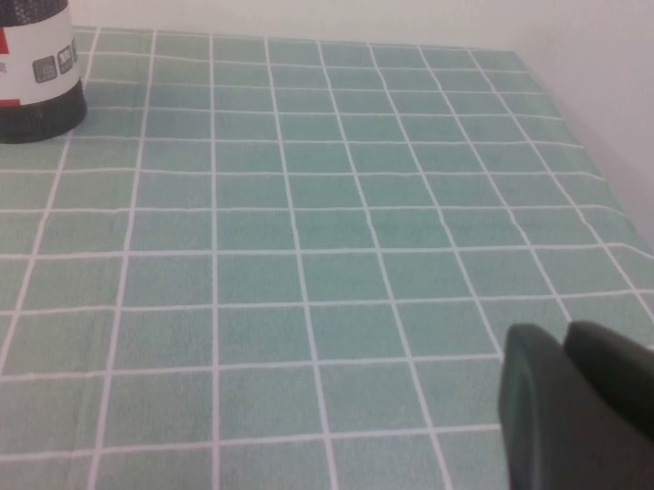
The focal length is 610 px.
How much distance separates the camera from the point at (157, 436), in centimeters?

approximately 27.4 cm

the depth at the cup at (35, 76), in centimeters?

approximately 41.0 cm

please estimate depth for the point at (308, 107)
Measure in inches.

approximately 21.1 in

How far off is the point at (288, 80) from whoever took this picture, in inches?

approximately 22.5 in

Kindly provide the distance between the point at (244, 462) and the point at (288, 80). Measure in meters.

approximately 0.391 m

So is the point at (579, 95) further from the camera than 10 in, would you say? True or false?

true

